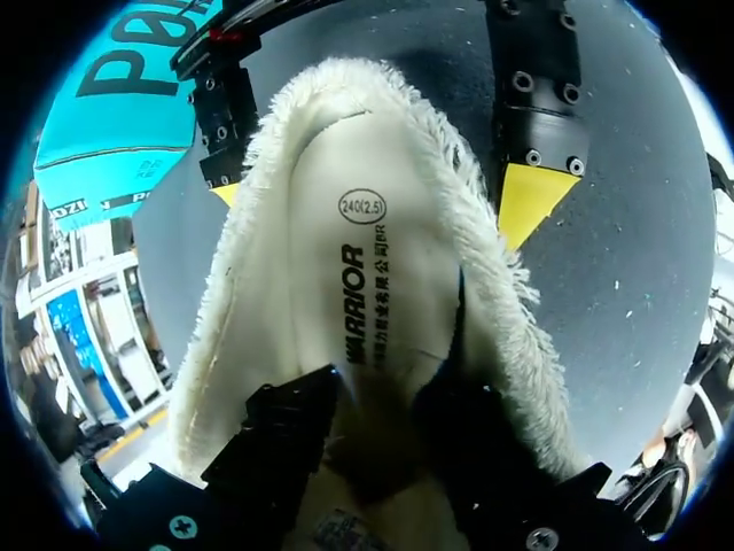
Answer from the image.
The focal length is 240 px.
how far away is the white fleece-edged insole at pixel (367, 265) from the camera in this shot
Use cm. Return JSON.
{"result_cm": 8.1}
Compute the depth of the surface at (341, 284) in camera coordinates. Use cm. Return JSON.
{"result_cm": 8.5}
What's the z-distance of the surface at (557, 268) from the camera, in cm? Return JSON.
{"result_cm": 7.5}
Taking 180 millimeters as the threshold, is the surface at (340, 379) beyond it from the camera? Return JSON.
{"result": false}
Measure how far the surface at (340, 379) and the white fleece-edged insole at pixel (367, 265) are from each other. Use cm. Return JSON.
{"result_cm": 4.8}
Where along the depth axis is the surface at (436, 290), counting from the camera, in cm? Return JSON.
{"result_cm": 7.8}
